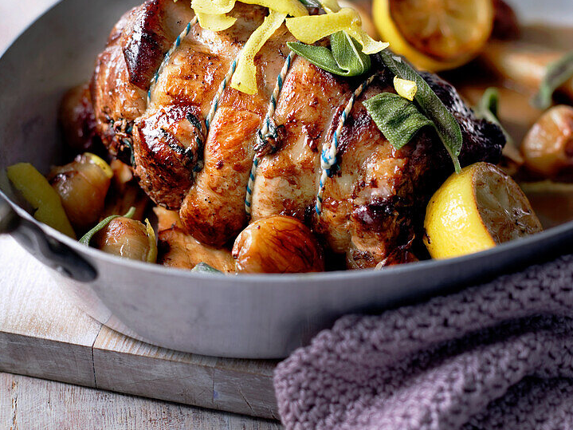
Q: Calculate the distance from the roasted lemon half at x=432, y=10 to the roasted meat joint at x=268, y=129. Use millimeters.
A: 210 millimeters or so.
